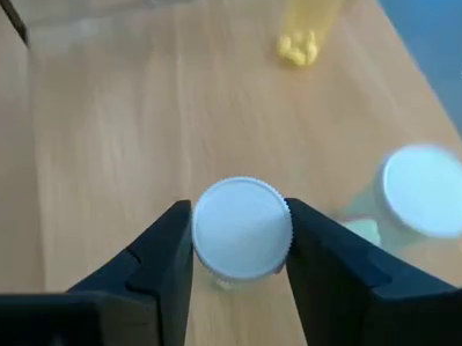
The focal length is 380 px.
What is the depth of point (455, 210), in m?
0.097
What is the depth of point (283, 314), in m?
0.147
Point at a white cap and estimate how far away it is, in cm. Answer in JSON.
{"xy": [241, 229], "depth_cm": 9.3}
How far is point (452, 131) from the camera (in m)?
0.180
